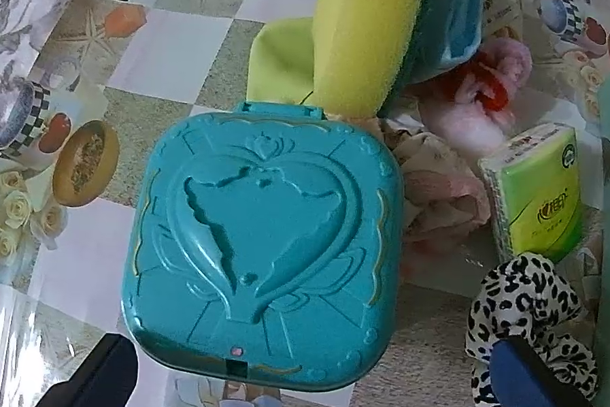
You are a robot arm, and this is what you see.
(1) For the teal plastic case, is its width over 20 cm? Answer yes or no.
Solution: No
